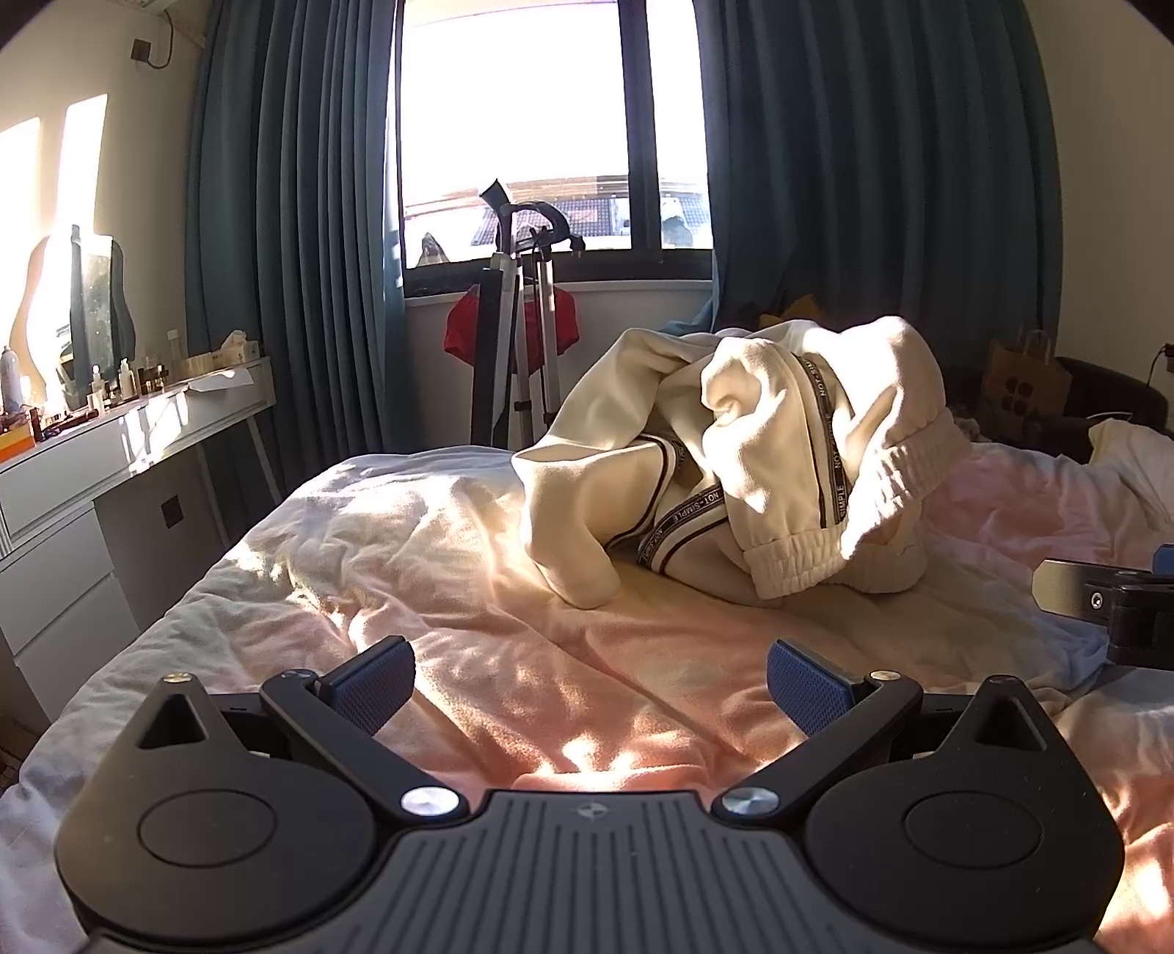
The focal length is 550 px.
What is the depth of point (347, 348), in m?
1.58
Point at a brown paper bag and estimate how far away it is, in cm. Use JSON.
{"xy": [1025, 382], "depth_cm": 126.1}
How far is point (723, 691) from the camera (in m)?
0.31
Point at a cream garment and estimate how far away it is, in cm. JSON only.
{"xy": [756, 468], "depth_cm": 36.4}
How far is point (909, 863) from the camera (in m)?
0.04
